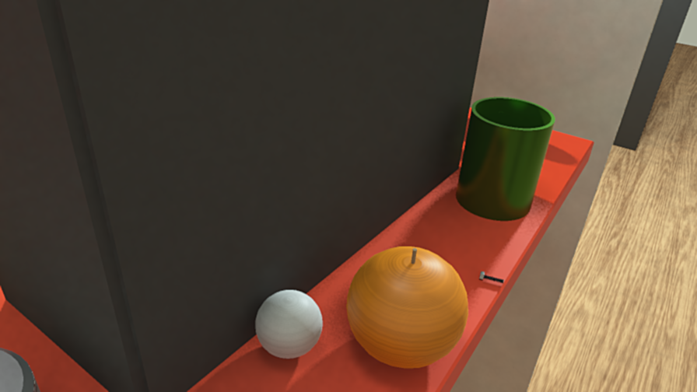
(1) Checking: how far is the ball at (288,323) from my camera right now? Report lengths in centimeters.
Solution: 32.7 cm
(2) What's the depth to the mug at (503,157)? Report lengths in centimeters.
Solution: 46.4 cm
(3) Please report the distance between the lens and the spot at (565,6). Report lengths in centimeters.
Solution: 74.2 cm
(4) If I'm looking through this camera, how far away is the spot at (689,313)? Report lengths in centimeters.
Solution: 157.5 cm
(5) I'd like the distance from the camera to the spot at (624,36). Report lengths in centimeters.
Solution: 71.8 cm
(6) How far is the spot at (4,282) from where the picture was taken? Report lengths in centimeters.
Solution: 36.6 cm
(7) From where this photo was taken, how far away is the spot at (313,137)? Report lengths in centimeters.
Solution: 33.9 cm
